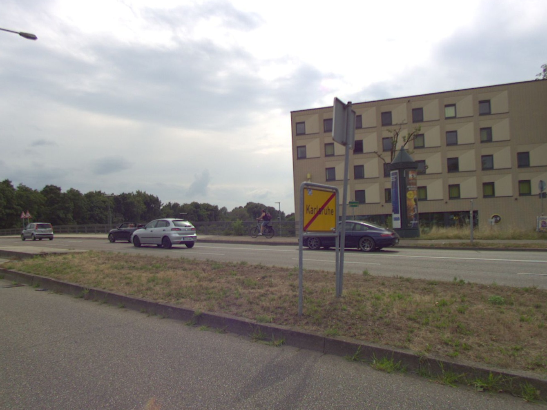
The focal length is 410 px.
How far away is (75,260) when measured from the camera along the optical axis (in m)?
12.4

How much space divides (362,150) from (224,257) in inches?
1543

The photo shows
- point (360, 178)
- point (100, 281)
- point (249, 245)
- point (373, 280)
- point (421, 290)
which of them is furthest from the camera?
point (360, 178)

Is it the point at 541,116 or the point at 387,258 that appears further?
the point at 541,116

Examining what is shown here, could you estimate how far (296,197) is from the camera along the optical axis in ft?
159

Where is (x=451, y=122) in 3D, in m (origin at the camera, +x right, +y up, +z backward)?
(18.36, 8.35, -45.20)

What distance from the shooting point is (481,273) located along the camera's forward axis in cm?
1040

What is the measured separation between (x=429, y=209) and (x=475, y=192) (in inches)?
180

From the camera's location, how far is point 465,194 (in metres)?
44.7

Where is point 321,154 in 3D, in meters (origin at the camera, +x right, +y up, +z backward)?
(5.42, 5.62, -48.01)

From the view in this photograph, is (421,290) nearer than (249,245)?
Yes

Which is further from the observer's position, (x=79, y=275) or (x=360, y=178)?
(x=360, y=178)

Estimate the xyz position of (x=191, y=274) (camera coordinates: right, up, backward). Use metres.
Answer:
(-1.83, -1.51, -8.92)

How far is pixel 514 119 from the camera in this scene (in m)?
44.0

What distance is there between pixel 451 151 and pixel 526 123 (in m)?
7.01

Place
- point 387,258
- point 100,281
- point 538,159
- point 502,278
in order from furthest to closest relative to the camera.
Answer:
1. point 538,159
2. point 387,258
3. point 502,278
4. point 100,281

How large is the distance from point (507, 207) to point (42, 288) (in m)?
45.1

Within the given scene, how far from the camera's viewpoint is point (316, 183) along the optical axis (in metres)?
48.0

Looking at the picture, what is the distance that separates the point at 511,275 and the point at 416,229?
49.9ft

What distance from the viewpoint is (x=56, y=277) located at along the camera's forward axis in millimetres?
9270

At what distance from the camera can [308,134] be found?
159 ft

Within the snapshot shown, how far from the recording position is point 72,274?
31.5ft

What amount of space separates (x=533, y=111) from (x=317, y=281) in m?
44.9
